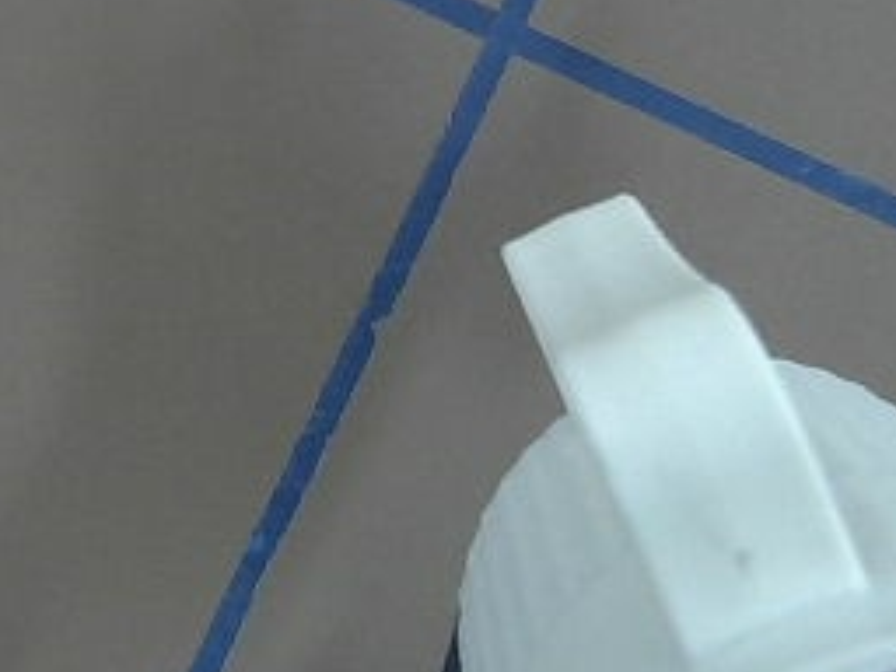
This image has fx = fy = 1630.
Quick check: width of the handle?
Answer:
0.020 metres.
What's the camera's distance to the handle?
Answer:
0.168 metres.
